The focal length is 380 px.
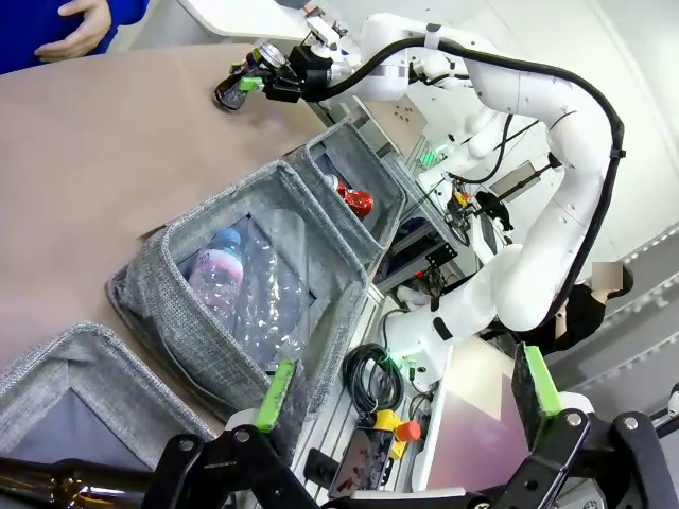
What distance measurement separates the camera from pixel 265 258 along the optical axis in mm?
526

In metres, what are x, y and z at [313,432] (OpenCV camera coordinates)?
(-0.046, 0.298, 0.620)

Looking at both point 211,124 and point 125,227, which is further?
point 211,124

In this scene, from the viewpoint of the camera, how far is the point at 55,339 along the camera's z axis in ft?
0.687

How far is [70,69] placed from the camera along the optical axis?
1.302 feet

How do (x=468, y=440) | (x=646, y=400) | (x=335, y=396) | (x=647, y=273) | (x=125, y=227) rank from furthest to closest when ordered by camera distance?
(x=647, y=273)
(x=646, y=400)
(x=468, y=440)
(x=335, y=396)
(x=125, y=227)

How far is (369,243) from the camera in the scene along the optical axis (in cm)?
61.3

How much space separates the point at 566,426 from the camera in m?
0.081

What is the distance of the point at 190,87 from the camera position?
0.590m

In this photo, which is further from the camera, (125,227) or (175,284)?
(125,227)

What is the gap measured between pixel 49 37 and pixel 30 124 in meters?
0.191

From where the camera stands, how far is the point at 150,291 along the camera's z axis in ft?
0.973

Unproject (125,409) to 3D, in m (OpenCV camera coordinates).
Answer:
(-0.182, 0.127, 0.274)

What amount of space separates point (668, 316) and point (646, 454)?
3.171 m

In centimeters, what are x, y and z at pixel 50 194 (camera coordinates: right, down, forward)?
(-30.5, -6.9, 32.0)

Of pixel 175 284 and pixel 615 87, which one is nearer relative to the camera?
pixel 175 284

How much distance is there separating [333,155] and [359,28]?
2.534 meters

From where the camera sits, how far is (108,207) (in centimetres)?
37.4

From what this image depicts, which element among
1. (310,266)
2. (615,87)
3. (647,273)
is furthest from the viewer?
(647,273)

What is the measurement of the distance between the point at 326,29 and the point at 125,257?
0.532m

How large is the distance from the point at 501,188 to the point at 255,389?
7.401 ft

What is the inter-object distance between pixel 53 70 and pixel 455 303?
847 millimetres

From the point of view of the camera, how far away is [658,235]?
2.565 m
